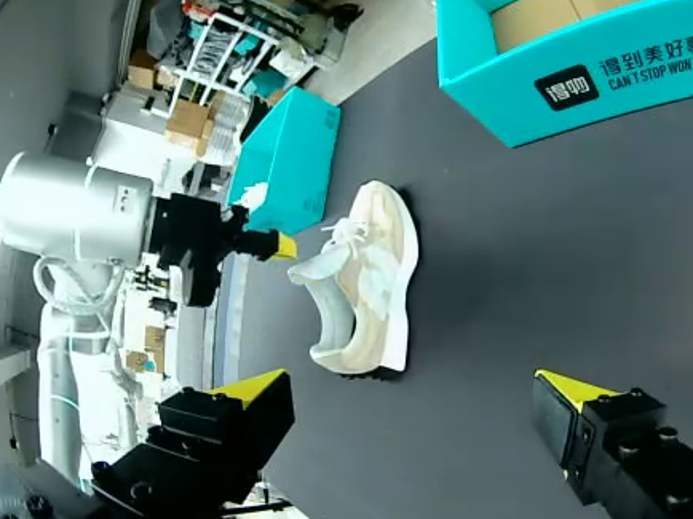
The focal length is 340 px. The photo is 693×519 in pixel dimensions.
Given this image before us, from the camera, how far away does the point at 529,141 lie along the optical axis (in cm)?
33.9

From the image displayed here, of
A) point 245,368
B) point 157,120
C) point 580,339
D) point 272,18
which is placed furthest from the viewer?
point 157,120

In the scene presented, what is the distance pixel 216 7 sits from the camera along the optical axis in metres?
2.436

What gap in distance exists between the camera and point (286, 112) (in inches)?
26.89

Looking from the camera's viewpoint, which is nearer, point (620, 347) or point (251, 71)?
point (620, 347)

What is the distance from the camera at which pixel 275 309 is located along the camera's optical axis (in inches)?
32.89

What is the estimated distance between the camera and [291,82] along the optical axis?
3.532 metres

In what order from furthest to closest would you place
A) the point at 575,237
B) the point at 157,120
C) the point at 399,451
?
the point at 157,120
the point at 399,451
the point at 575,237

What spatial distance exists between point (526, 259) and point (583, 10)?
1.228ft

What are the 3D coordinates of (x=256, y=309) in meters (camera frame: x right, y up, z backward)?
(-0.269, -0.143, -0.958)

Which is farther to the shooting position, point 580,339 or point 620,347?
point 580,339

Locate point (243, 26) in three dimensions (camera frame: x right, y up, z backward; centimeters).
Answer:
(-115.9, 227.5, -266.2)

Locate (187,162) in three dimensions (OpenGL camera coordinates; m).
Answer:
(-2.491, 1.436, -4.591)

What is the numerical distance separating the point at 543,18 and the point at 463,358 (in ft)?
1.639

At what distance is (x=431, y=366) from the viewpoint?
40.5 centimetres

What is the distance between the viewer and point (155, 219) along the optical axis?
1.016 ft

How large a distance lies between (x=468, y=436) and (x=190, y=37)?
13.534 ft

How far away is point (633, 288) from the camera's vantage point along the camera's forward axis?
222 mm

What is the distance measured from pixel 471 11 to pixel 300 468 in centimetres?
91.0

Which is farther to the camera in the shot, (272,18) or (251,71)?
(251,71)

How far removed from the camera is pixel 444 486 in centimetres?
34.4

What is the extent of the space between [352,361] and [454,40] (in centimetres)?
41.5

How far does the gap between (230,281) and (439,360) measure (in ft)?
3.663
